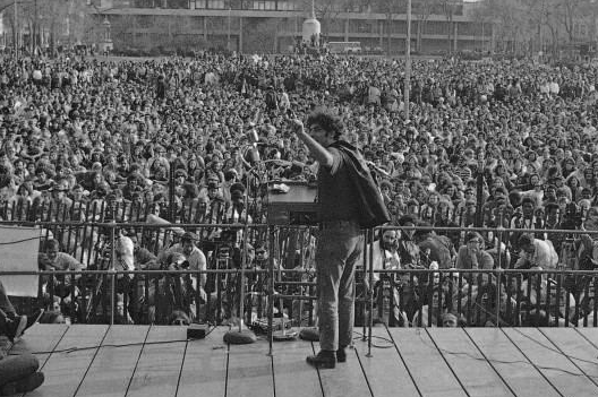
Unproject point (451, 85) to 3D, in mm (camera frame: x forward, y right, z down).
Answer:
(44118, 6418, -4771)

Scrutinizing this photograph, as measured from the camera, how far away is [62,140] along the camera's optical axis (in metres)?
24.5

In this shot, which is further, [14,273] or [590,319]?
[590,319]

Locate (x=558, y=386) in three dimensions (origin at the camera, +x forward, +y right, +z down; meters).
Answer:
(7.10, 1.76, 1.27)

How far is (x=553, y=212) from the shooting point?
15546mm

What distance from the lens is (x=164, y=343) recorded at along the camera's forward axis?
8.08 metres

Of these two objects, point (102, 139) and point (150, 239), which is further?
point (102, 139)

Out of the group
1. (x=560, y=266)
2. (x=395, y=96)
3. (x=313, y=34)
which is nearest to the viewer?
(x=560, y=266)

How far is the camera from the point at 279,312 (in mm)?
10292

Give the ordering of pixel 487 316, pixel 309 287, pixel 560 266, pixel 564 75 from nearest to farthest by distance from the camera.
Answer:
pixel 309 287 → pixel 487 316 → pixel 560 266 → pixel 564 75

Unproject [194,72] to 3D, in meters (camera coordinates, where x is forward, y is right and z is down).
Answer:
(48.77, -4.82, -5.80)

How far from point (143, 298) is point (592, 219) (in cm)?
655

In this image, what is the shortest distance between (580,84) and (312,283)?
38522 millimetres

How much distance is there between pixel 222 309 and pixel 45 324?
326 centimetres

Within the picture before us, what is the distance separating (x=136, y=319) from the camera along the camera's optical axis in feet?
34.4

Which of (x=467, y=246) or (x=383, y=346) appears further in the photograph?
(x=467, y=246)

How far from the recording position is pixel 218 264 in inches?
494

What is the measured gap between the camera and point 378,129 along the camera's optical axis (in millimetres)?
27788

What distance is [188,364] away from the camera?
750 centimetres

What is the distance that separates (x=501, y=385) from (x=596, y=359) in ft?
3.69

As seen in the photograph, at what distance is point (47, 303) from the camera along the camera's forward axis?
37.4 feet

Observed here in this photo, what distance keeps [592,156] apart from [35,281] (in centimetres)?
1414

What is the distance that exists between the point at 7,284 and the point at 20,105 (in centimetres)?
2556
